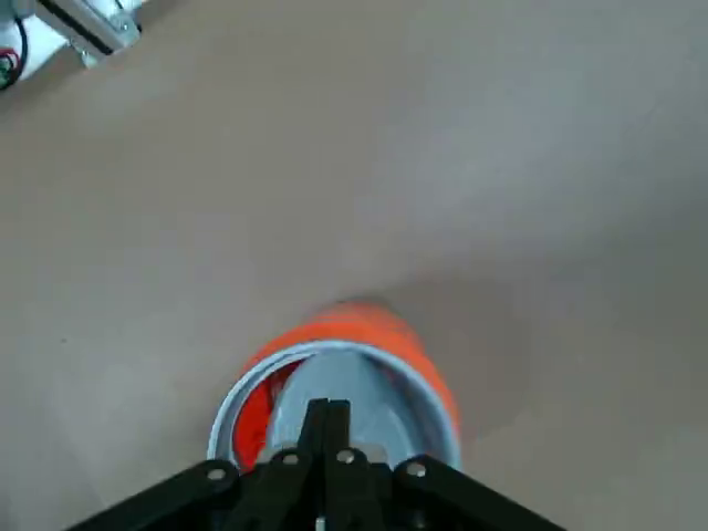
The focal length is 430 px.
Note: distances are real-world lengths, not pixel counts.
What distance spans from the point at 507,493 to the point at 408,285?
25.2 centimetres

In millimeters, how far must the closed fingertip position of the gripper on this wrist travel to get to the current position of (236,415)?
138

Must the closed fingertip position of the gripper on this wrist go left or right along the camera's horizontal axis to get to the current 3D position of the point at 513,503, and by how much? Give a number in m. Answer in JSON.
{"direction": "right", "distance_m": 0.042}

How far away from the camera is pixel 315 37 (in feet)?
1.559

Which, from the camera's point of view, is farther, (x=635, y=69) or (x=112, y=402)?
(x=112, y=402)

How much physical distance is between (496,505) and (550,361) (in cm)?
41.7

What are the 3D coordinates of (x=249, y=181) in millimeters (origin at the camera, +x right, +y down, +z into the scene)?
(-119, -96, 482)

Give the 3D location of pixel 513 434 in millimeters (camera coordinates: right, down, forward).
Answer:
(172, 181, 463)

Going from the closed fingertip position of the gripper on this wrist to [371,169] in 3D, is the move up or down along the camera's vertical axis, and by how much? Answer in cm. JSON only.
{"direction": "up", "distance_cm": 16.2}

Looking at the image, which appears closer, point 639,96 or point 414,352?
point 414,352

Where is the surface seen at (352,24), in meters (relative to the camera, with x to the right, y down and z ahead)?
(-0.003, -0.269, 0.472)

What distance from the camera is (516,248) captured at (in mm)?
462

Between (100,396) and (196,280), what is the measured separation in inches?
7.04

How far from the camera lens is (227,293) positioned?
0.485 metres

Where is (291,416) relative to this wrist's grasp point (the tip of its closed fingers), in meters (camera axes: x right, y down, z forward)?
(-0.029, 0.034, 0.097)

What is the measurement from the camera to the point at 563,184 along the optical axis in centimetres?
45.8

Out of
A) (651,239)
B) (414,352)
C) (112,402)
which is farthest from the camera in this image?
(112,402)

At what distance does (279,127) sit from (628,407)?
0.487 m

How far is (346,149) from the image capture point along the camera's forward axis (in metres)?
0.474

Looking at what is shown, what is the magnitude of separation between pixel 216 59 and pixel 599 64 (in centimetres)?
42.0

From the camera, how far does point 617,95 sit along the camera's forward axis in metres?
0.453

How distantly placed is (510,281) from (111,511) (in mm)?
434

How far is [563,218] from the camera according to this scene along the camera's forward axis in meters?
0.458

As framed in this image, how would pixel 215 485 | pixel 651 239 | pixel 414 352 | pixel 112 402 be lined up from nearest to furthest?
pixel 215 485, pixel 414 352, pixel 651 239, pixel 112 402

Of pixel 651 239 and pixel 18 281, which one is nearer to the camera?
pixel 651 239

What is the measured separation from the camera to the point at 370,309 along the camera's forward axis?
452 millimetres

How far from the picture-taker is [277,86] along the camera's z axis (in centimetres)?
47.9
